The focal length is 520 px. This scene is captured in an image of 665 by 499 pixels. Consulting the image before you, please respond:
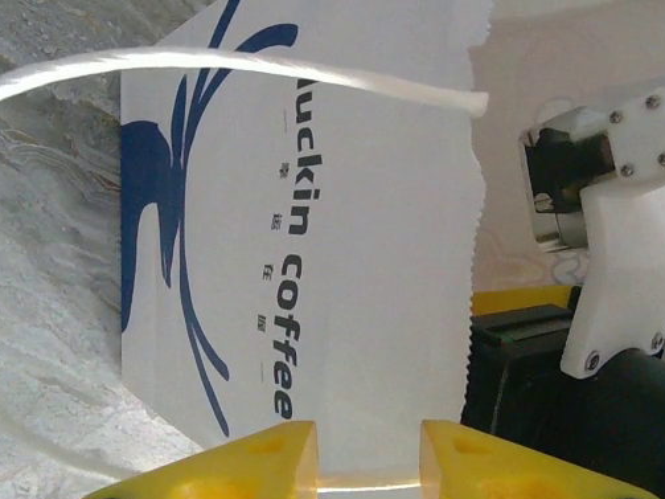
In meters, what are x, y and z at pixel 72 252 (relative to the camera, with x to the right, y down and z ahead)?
(-0.163, 0.002, 0.333)

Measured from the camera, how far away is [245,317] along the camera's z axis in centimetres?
19.7

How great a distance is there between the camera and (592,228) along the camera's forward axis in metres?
0.14

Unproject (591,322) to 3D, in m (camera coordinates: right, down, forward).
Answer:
(0.073, 0.020, 0.141)

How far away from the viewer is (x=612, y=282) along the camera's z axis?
14.1 cm

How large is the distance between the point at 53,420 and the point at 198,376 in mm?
153

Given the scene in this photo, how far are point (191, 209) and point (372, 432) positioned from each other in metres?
0.15

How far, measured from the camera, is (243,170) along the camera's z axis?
0.654 feet

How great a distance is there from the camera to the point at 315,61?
0.16 m

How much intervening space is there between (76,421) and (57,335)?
0.190ft

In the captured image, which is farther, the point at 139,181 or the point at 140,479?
the point at 139,181

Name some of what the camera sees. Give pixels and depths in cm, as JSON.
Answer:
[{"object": "paper bag", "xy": [328, 201], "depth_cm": 15.4}]

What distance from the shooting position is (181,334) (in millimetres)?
257

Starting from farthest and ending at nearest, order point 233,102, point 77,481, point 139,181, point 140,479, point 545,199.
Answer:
point 77,481 → point 139,181 → point 233,102 → point 545,199 → point 140,479

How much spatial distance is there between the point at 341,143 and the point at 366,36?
0.03 meters

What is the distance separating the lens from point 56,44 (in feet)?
1.06

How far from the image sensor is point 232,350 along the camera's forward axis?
0.21 meters
